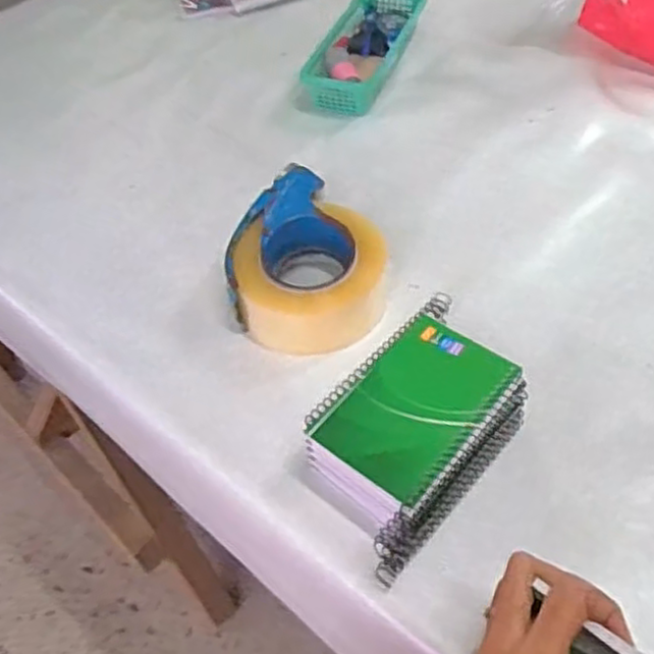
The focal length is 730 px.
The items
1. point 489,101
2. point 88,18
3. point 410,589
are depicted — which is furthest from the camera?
point 88,18

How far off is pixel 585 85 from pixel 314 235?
0.371 metres

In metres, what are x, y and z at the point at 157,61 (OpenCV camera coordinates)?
(-0.212, -0.332, 0.881)

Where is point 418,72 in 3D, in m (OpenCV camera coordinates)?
(0.106, -0.297, 0.832)

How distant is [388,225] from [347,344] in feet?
0.433

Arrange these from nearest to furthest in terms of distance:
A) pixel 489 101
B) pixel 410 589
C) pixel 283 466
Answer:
pixel 410 589, pixel 283 466, pixel 489 101

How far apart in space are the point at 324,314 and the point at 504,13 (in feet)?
1.758

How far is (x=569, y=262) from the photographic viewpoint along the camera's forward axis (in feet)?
2.038

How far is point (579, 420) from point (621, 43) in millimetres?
493

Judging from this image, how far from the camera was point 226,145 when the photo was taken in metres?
0.762

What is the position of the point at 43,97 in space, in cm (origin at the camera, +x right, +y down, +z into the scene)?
(-32.0, -25.9, 79.7)

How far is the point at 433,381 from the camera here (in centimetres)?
50.1

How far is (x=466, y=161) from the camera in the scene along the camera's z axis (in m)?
0.698

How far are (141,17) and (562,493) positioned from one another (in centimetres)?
79.2

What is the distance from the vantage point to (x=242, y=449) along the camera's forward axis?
0.522 meters

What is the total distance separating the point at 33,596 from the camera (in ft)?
3.995

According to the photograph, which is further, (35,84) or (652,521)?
(35,84)

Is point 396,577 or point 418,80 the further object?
point 418,80

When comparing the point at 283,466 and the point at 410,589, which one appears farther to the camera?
the point at 283,466

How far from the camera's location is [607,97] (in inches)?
28.96

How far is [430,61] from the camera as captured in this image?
846mm

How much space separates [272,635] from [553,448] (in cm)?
87.6

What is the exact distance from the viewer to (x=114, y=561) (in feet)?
4.074
